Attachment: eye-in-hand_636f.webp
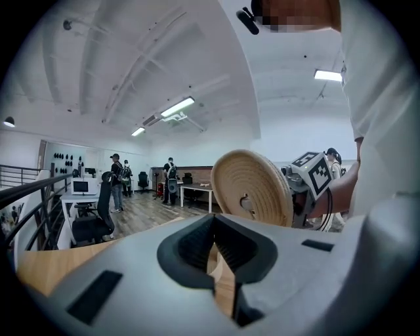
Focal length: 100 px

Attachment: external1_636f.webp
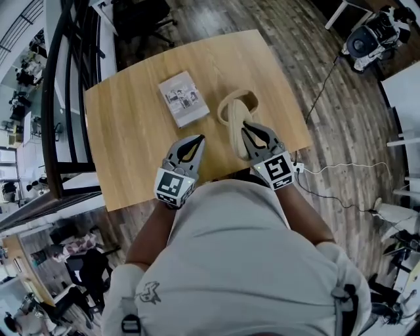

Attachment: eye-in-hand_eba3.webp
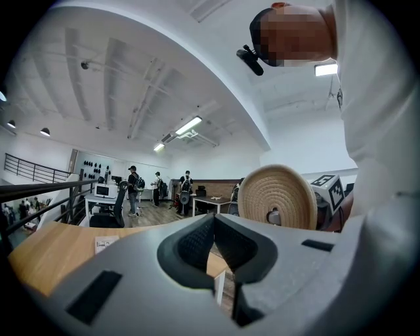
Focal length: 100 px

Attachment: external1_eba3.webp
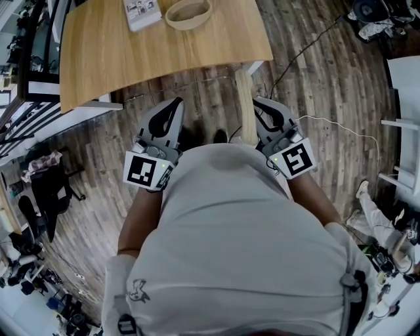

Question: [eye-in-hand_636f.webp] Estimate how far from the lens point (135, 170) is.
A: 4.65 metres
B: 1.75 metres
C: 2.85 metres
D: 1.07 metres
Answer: A

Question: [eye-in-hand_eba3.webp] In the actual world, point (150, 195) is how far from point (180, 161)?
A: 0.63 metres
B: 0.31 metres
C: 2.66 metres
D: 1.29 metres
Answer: C

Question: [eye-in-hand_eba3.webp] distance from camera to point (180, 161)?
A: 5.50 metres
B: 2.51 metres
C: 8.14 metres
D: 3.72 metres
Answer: A

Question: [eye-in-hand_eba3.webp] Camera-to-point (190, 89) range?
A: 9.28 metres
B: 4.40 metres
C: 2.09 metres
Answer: C

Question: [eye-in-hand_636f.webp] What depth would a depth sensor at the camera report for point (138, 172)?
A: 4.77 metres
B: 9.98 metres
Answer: A

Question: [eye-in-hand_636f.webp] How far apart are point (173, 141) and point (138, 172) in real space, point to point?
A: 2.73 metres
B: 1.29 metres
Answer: A

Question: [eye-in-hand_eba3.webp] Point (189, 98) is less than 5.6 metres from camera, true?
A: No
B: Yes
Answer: B

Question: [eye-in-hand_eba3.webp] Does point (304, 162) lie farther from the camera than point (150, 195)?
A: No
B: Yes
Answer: A

